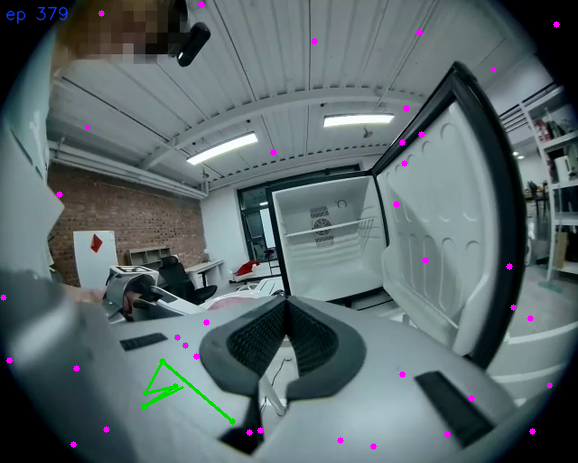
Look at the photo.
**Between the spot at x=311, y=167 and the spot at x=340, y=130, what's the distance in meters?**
1.27 meters.

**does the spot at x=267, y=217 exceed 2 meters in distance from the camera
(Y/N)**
Y.

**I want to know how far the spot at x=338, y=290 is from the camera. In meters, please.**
0.50 meters.

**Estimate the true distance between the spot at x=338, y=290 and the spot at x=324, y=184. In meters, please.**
0.41 meters.

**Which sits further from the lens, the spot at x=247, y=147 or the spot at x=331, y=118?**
The spot at x=247, y=147.

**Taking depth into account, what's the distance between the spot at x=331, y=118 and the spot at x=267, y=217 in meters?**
2.38 meters.

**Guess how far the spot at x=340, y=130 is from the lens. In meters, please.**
2.43 meters.

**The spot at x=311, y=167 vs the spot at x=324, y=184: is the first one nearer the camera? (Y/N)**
N.

